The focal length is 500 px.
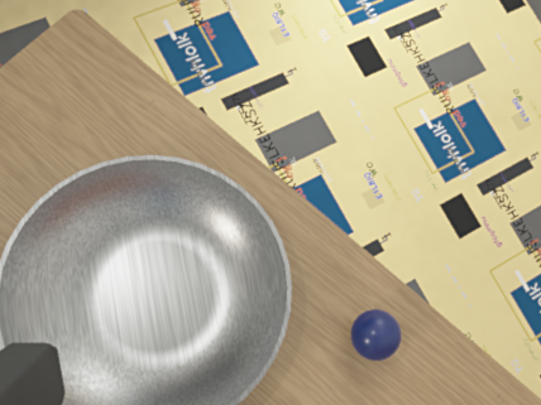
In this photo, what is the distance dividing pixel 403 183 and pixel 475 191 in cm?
6.2

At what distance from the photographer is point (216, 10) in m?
0.425

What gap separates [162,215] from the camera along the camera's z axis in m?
0.370

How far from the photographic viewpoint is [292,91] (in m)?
0.413

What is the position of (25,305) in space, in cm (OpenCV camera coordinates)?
(-15.5, 6.6, 33.3)

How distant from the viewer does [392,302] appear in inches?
14.75

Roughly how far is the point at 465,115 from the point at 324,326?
21.6cm

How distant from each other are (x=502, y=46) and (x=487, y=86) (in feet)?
0.146

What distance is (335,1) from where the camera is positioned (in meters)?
0.438

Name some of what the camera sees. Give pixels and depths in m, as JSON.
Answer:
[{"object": "ball", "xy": [376, 334], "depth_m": 0.332}, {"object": "bowl", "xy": [147, 294], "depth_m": 0.358}]

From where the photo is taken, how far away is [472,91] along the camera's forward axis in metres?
0.428

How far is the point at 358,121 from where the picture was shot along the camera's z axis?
41.1 cm

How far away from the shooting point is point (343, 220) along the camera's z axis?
1.275 ft

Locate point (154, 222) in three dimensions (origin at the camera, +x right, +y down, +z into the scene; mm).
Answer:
(-82, 15, 371)
